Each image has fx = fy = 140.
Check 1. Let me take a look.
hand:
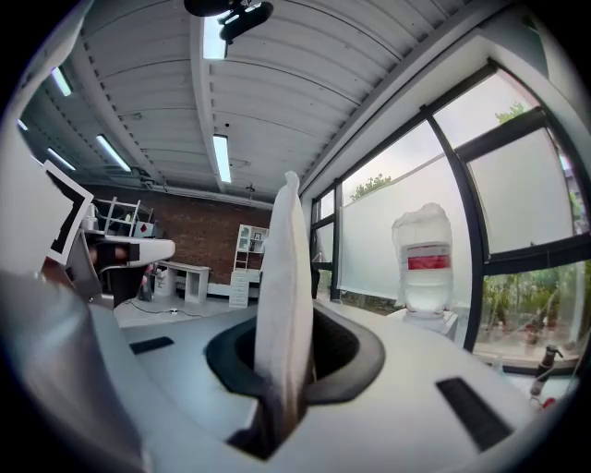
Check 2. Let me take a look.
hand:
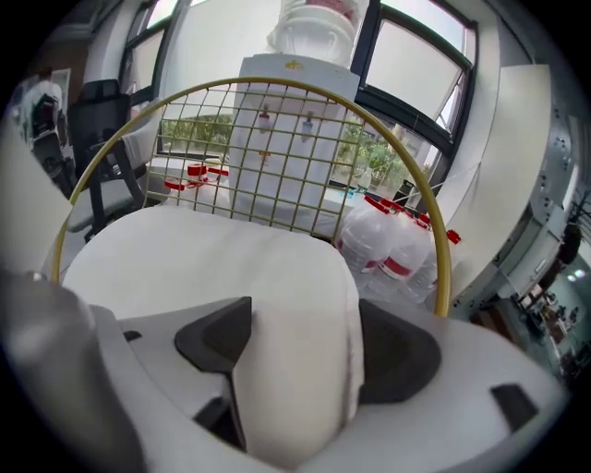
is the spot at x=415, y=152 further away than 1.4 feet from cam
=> yes
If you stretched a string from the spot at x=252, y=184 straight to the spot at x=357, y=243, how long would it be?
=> Around 1.7 feet, point to point.
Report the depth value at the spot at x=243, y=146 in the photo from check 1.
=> The camera is 6.6 feet from the spot at x=243, y=146 in the photo from check 1.
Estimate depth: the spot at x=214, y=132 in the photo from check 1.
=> 5.5 feet.
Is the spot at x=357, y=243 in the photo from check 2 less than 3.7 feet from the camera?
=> yes
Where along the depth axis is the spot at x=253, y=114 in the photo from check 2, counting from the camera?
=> About 0.9 feet.
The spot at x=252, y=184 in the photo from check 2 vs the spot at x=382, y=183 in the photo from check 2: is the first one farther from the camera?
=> no
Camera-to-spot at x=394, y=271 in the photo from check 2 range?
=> Its depth is about 2.2 feet.
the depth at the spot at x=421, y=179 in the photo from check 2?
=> The spot at x=421, y=179 in the photo from check 2 sits about 0.4 feet away.
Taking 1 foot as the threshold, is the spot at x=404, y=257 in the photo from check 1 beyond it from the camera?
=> yes
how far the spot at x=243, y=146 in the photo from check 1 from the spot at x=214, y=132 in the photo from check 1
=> ~1.7 feet
